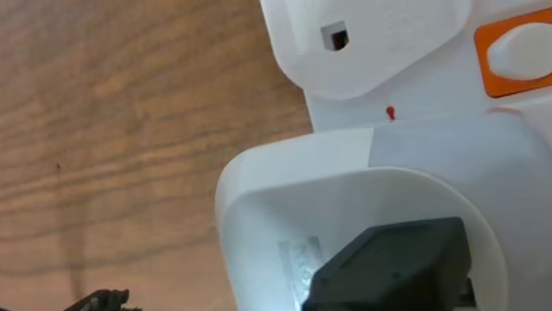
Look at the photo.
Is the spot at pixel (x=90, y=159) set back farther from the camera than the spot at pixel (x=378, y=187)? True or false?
True
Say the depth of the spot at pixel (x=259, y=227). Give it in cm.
8.6 cm
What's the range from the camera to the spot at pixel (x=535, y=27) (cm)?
8.6 cm
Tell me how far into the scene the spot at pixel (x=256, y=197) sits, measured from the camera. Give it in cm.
8.5 cm
